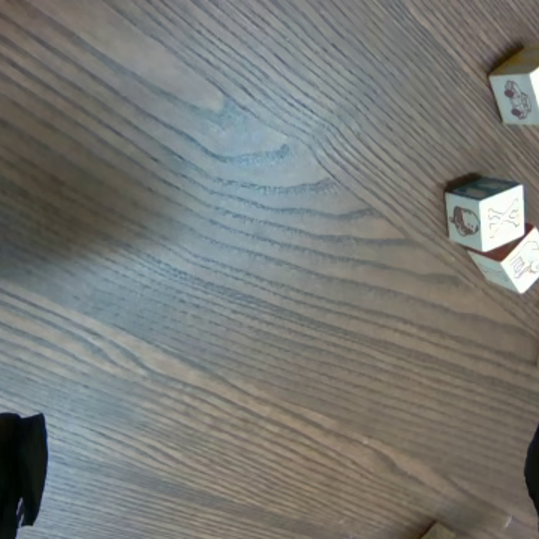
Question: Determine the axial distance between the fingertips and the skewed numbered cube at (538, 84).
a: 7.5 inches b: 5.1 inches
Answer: a: 7.5 inches

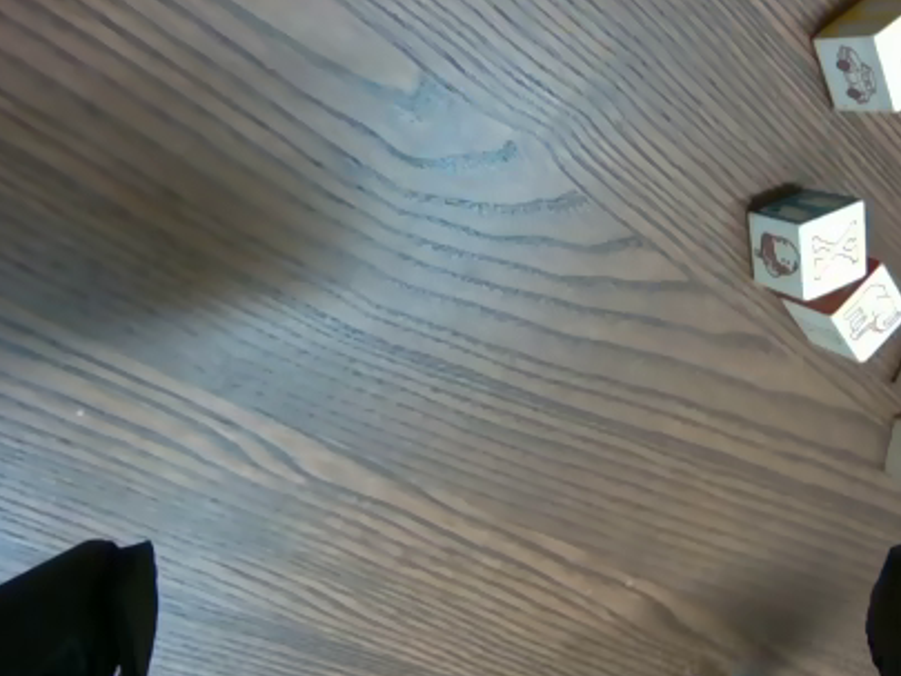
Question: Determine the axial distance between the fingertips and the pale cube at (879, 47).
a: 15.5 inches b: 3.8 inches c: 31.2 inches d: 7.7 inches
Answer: d: 7.7 inches

